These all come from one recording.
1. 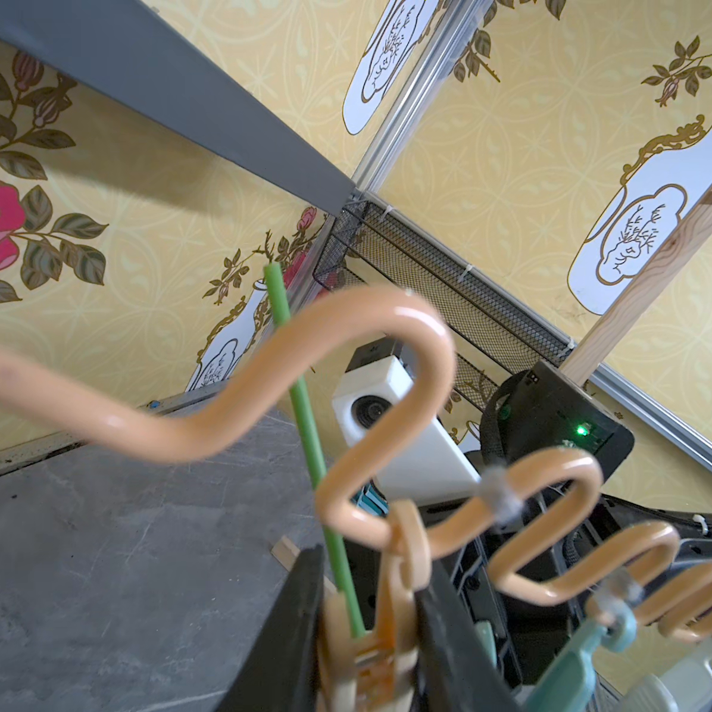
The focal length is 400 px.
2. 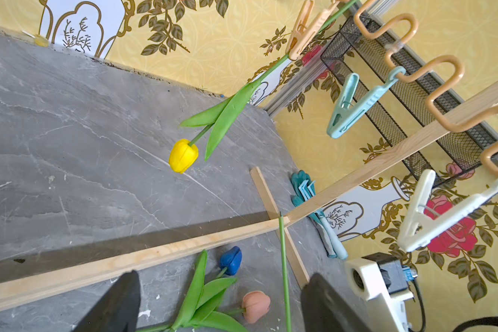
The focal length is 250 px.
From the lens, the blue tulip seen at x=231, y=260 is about 39.6 centimetres away.
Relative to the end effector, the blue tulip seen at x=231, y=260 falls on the right.
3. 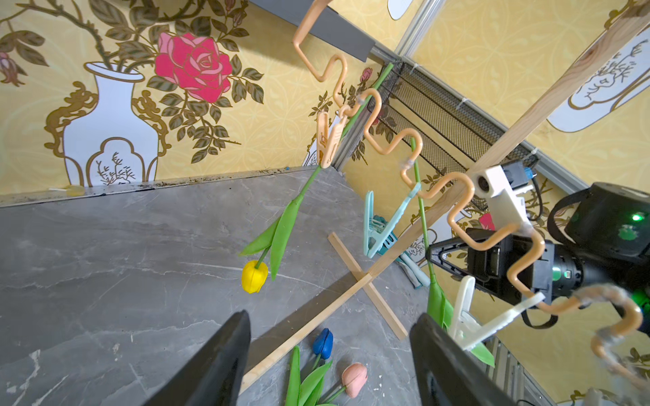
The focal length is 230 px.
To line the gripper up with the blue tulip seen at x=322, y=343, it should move 0.6 centimetres to the left and 29.1 centimetres down.
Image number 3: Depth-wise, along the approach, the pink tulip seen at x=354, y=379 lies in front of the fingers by 14.1 centimetres.
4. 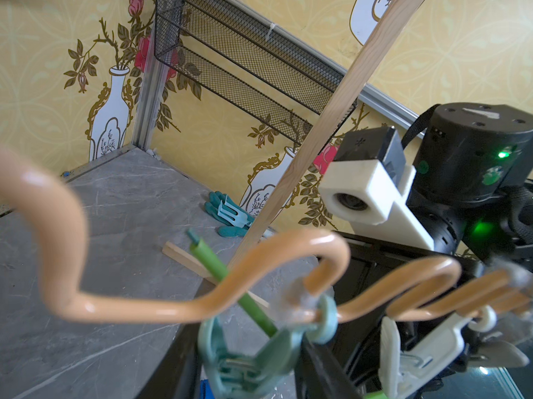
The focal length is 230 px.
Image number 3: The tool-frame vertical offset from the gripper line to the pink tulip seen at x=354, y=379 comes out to 32.8 centimetres down.
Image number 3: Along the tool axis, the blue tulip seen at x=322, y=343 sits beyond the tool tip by 17.3 centimetres.
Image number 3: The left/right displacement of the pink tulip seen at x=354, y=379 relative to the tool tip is 4.6 centimetres to the right.
